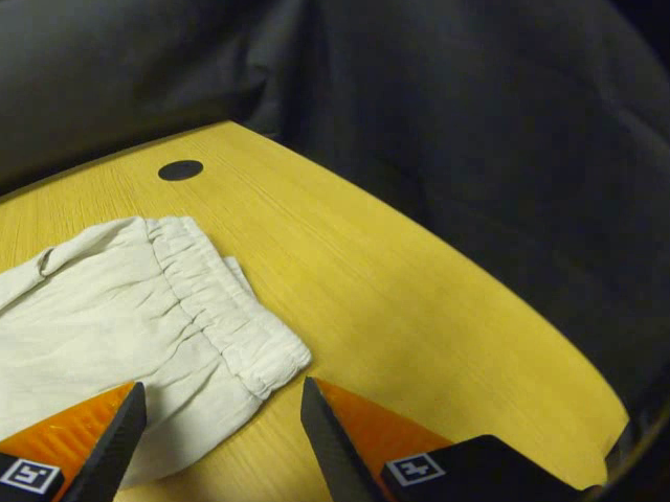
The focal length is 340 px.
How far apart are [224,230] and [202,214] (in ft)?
0.12

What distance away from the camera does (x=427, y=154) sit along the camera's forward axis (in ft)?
1.78

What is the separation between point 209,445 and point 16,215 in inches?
14.49

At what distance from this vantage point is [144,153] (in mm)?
376

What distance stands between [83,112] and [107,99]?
0.121 feet

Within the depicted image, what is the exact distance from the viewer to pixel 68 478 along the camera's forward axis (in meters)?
0.05

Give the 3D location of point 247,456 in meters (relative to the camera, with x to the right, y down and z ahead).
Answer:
(-0.033, 0.114, 0.132)

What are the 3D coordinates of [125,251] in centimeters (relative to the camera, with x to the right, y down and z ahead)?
(-14.0, 0.0, 19.4)

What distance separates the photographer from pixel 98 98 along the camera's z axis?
0.30 meters

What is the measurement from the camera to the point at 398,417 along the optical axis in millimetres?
111

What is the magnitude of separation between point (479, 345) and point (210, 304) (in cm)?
17.9

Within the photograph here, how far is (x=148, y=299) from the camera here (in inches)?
6.91

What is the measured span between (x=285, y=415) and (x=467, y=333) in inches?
5.29

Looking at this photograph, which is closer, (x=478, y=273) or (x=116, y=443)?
(x=116, y=443)

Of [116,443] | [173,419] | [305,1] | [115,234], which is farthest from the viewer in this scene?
[305,1]

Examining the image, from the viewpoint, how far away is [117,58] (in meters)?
0.29

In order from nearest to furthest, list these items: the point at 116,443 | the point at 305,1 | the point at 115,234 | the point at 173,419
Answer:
the point at 116,443 < the point at 173,419 < the point at 115,234 < the point at 305,1

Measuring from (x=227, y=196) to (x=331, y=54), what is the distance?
0.46 metres

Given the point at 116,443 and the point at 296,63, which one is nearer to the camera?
the point at 116,443

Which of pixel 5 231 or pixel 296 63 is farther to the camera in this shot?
pixel 296 63

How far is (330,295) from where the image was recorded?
0.23 meters

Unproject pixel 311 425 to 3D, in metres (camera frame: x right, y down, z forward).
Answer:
(-0.004, 0.082, 0.125)

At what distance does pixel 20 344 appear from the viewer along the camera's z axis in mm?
130
